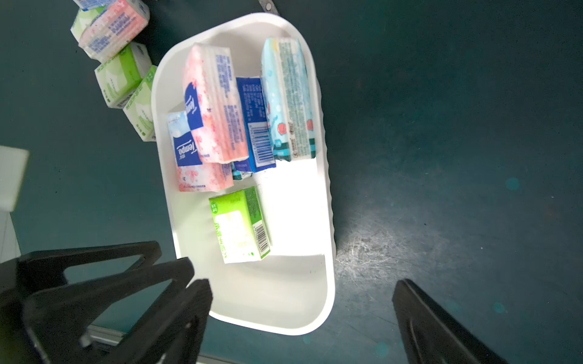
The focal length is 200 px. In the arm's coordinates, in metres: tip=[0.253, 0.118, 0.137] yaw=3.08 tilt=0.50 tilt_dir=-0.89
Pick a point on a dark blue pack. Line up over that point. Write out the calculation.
Dark blue pack: pixel (255, 126)
Where the gripper would land: (334, 238)
Gap right in the picture ≈ -0.070 m
Gap up in the picture ≈ 0.084 m
Picture right, in the arm's axes = (cos(yaw), sin(yaw)) = (cos(3.08), sin(3.08)) = (-0.998, 0.062)
Picture up, in the arm's axes = (-sin(yaw), cos(yaw)) = (-0.062, -0.998)
Move = gap right × picture right + gap up × picture up = -0.070 × (-0.998, 0.062) + 0.084 × (-0.062, -0.998) = (0.065, -0.088) m
Target = tip + move = (0.253, 0.118) + (0.065, -0.088) = (0.318, 0.030) m
Length of the move = √(0.065² + (-0.088)²) = 0.109 m
Already lined up (within 0.02 m)? 0.109 ≥ 0.02, so no
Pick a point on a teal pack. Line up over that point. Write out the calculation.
Teal pack: pixel (287, 101)
Where the gripper would land: (334, 238)
Gap right in the picture ≈ -0.029 m
Gap up in the picture ≈ 0.094 m
Picture right, in the arm's axes = (cos(yaw), sin(yaw)) = (cos(3.08), sin(3.08)) = (-0.998, 0.062)
Picture up, in the arm's axes = (-sin(yaw), cos(yaw)) = (-0.062, -0.998)
Move = gap right × picture right + gap up × picture up = -0.029 × (-0.998, 0.062) + 0.094 × (-0.062, -0.998) = (0.023, -0.096) m
Target = tip + move = (0.253, 0.118) + (0.023, -0.096) = (0.276, 0.022) m
Length of the move = √(0.023² + (-0.096)²) = 0.099 m
Already lined up (within 0.02 m)? 0.099 ≥ 0.02, so no
